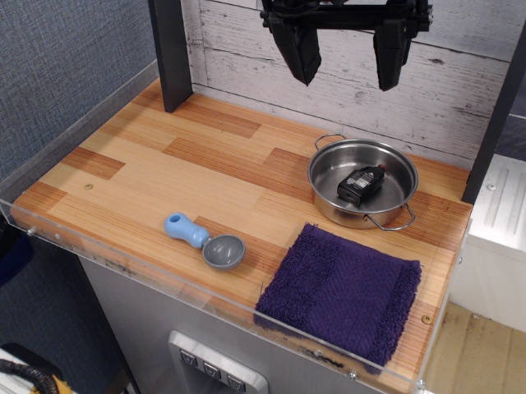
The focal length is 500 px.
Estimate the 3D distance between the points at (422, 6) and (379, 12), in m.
0.02
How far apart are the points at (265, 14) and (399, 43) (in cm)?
8.7
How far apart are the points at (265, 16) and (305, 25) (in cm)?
2.6
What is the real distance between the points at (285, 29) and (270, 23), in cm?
1.0
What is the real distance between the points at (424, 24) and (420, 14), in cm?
0.6
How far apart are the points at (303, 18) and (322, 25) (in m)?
0.01
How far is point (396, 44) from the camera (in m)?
0.28
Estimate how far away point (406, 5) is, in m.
0.27
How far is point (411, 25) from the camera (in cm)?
27.3
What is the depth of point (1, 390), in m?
0.26
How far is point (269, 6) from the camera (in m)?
0.30
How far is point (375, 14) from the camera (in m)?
0.28
